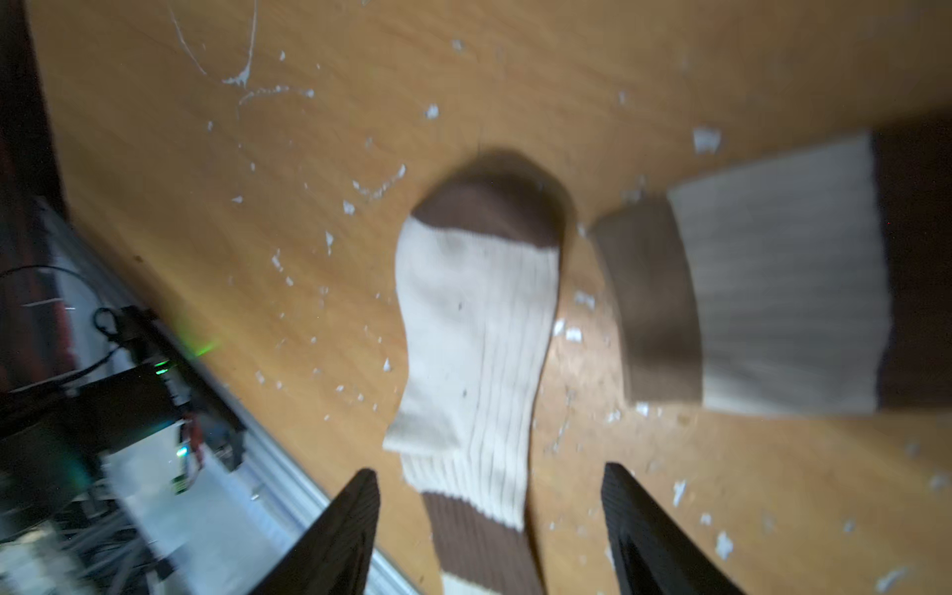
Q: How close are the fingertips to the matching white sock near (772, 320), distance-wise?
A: 10.3 cm
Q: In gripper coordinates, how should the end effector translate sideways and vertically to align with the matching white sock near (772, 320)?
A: 9.2 cm to the right, 3.4 cm up
